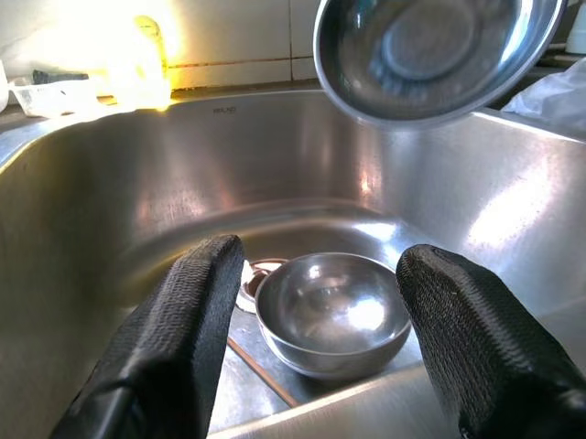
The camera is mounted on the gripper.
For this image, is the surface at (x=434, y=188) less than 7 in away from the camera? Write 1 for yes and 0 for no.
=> 0
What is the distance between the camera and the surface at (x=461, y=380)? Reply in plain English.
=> 2.7 in, roughly.
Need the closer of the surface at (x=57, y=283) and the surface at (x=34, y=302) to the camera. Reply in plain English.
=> I'd say the surface at (x=34, y=302).
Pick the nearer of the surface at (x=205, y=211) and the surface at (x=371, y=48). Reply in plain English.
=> Going with the surface at (x=371, y=48).
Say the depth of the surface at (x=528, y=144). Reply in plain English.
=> It's roughly 13.6 in from the lens.
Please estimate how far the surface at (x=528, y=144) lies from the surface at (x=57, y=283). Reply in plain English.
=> My estimate is 17.2 in.
